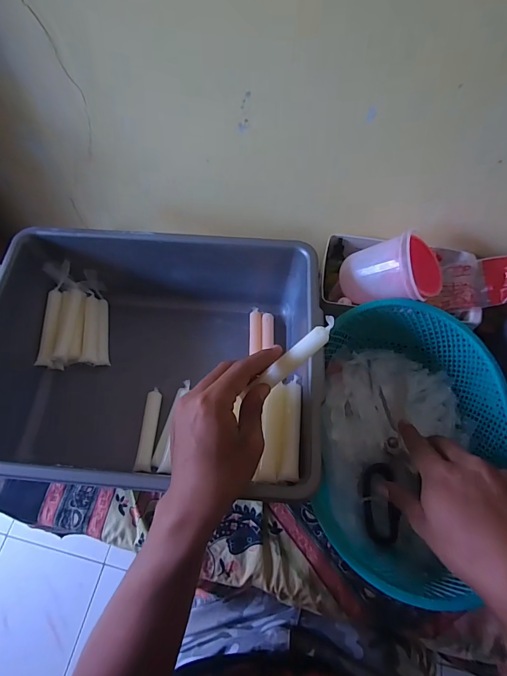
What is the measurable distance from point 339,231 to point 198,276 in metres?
0.20

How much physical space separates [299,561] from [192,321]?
13.47 inches

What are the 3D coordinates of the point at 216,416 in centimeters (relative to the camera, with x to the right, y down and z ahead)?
(-2.8, 6.1, 26.9)

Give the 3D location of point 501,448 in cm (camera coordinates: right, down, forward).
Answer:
(26.9, 12.2, 39.5)

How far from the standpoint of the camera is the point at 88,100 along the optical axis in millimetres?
433

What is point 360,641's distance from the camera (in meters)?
0.43

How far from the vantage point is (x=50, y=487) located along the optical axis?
41.6cm

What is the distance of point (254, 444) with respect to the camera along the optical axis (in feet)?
0.94

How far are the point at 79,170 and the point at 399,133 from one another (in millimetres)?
424

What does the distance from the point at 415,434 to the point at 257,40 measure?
41.7 centimetres

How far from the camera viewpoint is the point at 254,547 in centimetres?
39.8

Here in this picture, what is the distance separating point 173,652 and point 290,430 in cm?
23.2

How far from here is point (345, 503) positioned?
0.37 metres

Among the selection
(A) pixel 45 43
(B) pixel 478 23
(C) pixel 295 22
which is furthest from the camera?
(A) pixel 45 43

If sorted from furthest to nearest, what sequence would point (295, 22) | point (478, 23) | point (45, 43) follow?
1. point (45, 43)
2. point (295, 22)
3. point (478, 23)

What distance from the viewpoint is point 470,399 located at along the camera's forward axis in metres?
0.44

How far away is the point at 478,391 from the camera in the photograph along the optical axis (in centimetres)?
42.9

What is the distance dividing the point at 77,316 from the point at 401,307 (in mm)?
430

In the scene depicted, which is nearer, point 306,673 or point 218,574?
point 306,673

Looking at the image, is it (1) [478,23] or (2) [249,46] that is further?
(2) [249,46]

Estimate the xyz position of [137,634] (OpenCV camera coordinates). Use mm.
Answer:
(-93, 238, 268)

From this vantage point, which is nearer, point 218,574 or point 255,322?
point 218,574

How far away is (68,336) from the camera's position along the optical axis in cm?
48.1
